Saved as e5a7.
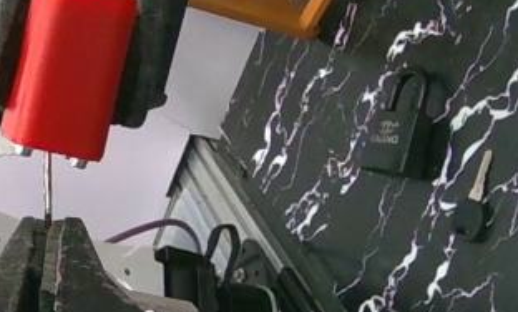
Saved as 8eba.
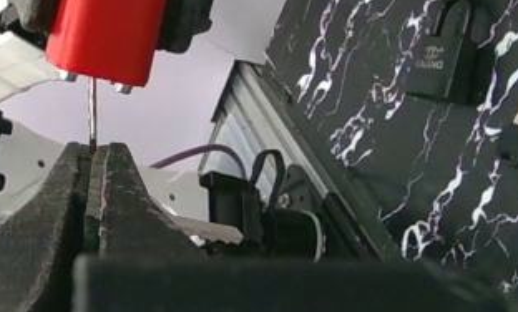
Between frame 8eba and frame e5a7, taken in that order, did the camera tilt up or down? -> up
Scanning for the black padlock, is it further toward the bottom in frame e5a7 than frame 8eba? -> yes
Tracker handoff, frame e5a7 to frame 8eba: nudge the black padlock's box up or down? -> up
